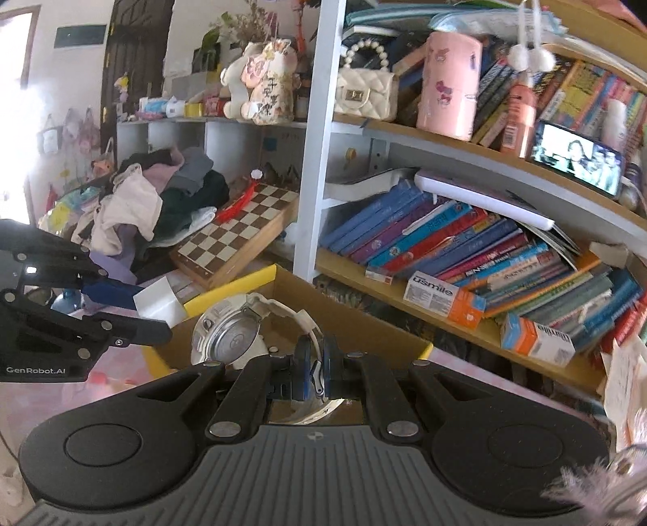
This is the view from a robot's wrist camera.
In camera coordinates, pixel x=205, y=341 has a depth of 13.9 cm.
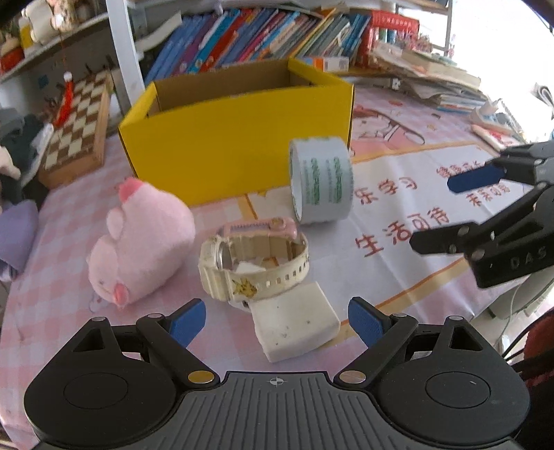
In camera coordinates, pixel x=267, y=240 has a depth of 22.4 cm.
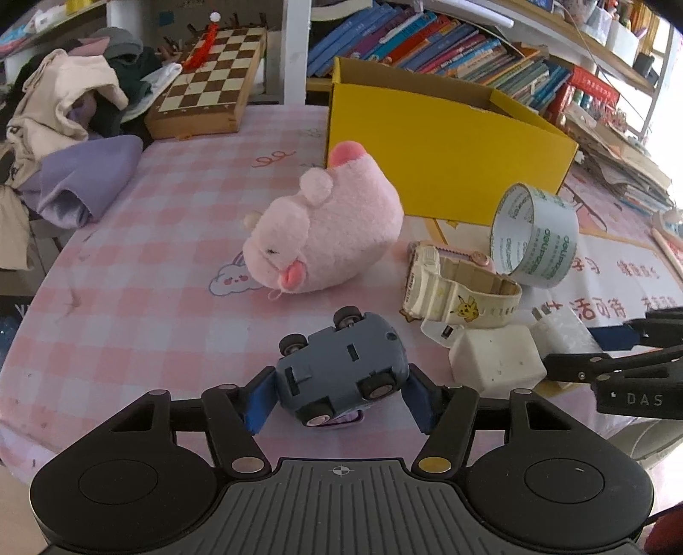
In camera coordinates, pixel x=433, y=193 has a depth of 27.3 cm.
